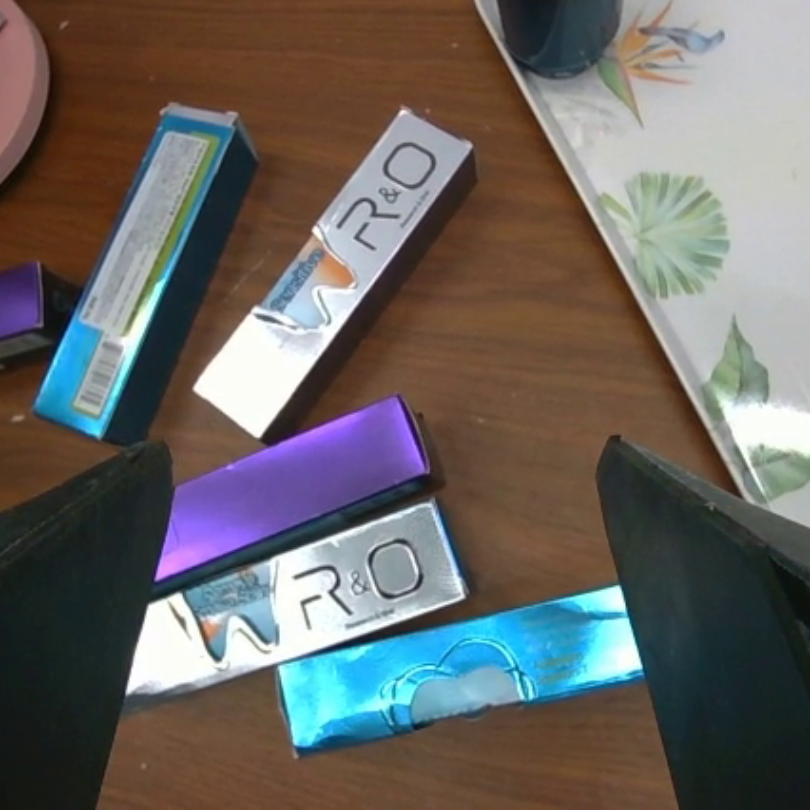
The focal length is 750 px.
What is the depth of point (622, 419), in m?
0.375
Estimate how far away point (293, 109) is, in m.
0.456
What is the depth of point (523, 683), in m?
0.314
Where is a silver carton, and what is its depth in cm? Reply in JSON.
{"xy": [364, 580], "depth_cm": 34.3}
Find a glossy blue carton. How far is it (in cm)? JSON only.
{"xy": [567, 647], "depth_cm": 31.3}
